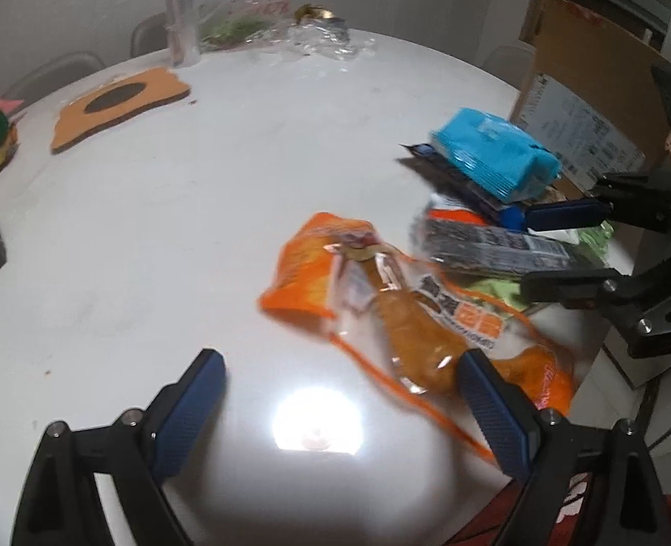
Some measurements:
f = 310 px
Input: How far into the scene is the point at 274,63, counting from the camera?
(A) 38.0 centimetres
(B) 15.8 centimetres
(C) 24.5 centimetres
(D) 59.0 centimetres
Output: (A)
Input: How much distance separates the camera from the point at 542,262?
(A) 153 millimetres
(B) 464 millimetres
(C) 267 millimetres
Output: (A)
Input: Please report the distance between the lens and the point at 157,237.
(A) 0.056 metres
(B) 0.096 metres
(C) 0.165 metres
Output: (C)
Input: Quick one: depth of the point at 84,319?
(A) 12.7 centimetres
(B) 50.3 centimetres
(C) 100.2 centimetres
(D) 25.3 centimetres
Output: (A)
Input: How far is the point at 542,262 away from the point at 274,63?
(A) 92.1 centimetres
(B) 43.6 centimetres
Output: (B)
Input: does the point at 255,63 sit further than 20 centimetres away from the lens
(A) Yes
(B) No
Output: (A)
